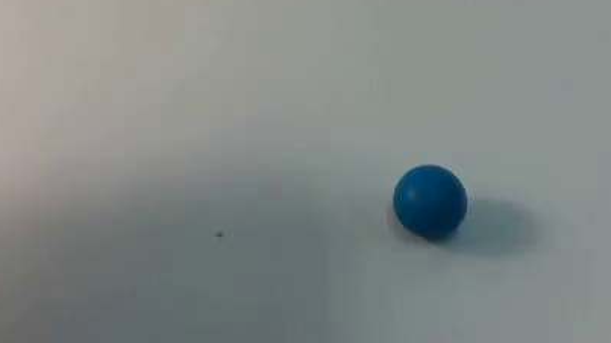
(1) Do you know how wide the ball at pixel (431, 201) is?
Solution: 4.3 cm
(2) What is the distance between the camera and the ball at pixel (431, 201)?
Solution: 53.3 cm
